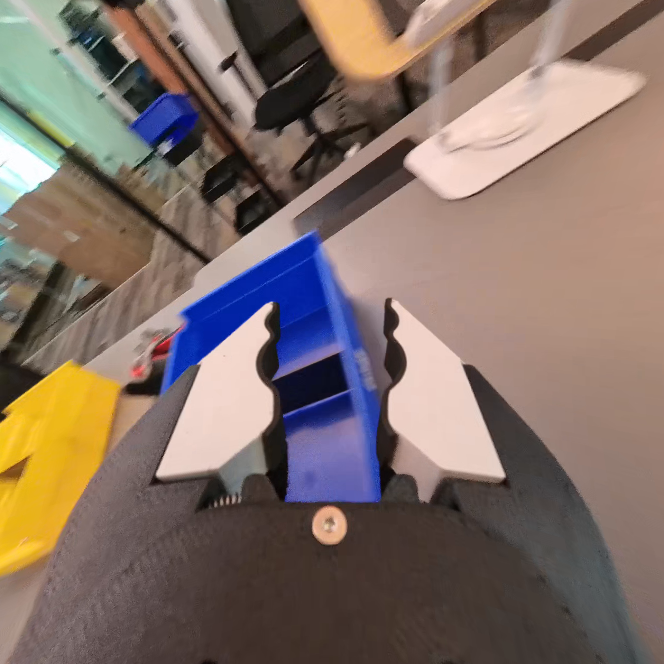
The spot at (22, 304) vs the spot at (383, 481): is the first one nearer the camera?
No.
Estimate how far from the lens the spot at (35, 293) is. Reply in plain English.
About 409.9 cm from the camera.
How much distance separates the camera from the spot at (556, 309)? Reply in plain English.
Its depth is about 24.5 cm.
Please compute the straight-line distance between the spot at (383, 481) and the spot at (18, 205). Reply in plain English.
roughly 350.2 cm
which one is more distant the spot at (18, 205) or the spot at (430, 575)
Reply in plain English.
I think the spot at (18, 205).
I'd like the distance from the camera to the spot at (470, 357). Reply in plain English.
Somewhere near 26.2 cm.
What distance separates the spot at (556, 309) from the spot at (22, 304)? Reply in plain English.
About 587.3 cm apart.
